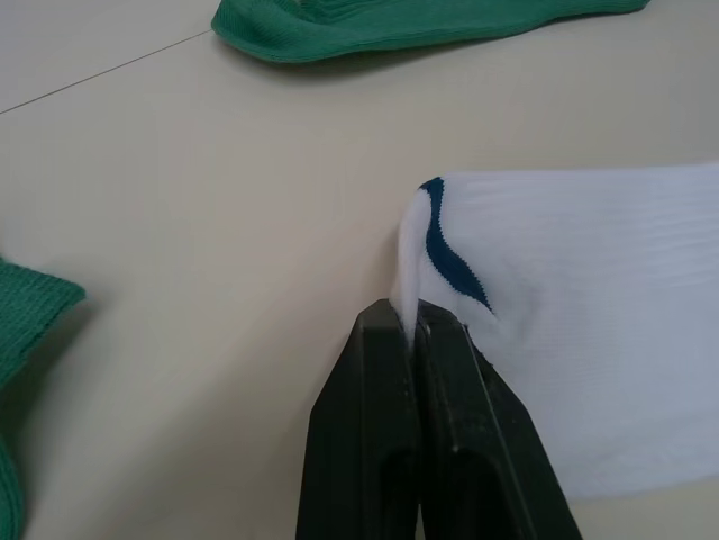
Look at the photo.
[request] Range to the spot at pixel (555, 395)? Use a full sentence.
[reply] From the viewpoint of this photo, the spot at pixel (555, 395) is 3.8 in away.
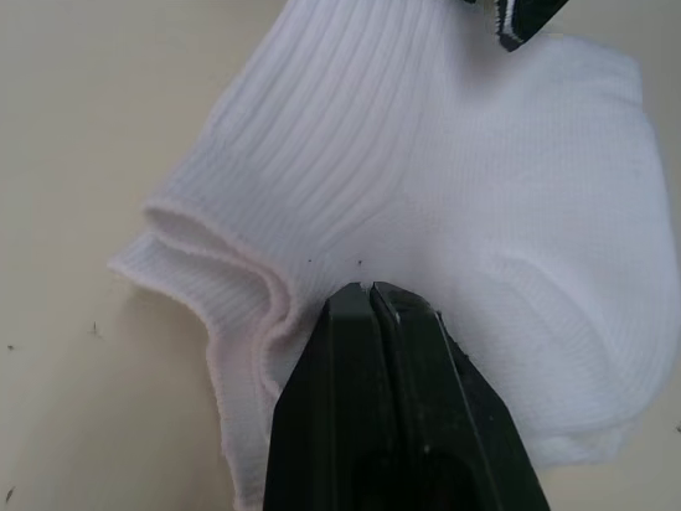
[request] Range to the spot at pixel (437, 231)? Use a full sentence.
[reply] From the viewpoint of this photo, the spot at pixel (437, 231) is 4.1 in away.
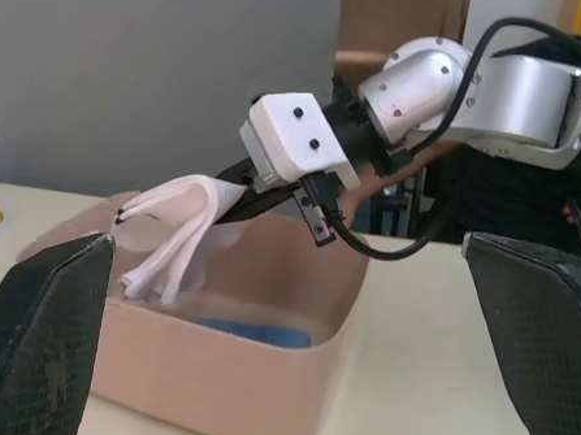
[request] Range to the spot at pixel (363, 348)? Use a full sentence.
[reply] From the viewpoint of this photo, the spot at pixel (363, 348) is 17.0 in away.
